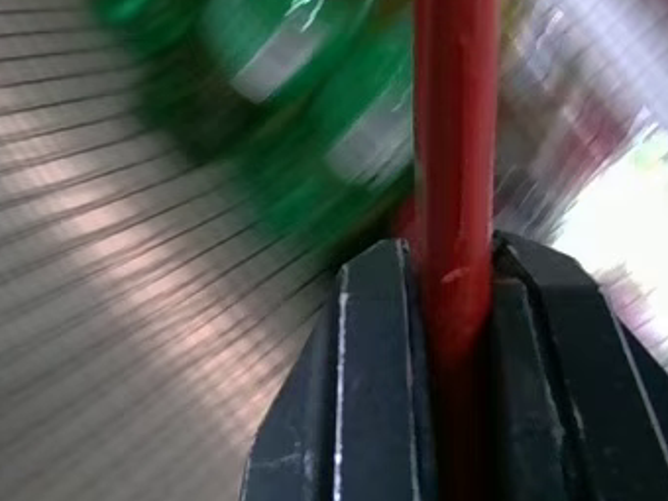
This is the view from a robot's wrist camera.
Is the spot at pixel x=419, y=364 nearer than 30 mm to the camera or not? No.
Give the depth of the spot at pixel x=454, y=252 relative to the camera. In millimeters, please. 72
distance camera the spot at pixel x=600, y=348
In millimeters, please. 71
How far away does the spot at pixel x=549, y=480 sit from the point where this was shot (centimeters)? 6.3
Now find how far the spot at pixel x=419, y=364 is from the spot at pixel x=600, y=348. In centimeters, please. 1.7
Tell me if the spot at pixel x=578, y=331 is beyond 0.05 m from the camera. Yes.
